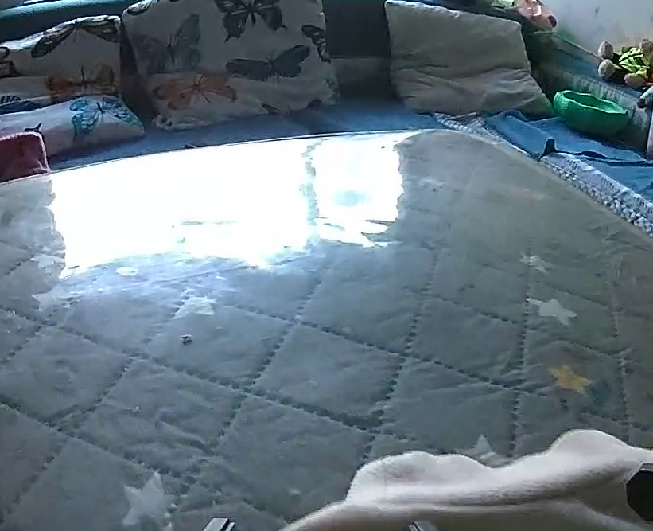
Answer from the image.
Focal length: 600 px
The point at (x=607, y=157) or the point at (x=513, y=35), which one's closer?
point at (x=607, y=157)

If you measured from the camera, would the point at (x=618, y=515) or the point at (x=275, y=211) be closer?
point at (x=618, y=515)

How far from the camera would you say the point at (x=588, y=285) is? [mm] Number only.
351

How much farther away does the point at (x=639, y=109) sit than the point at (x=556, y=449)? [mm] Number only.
1613

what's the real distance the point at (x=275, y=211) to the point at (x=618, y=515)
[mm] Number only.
277

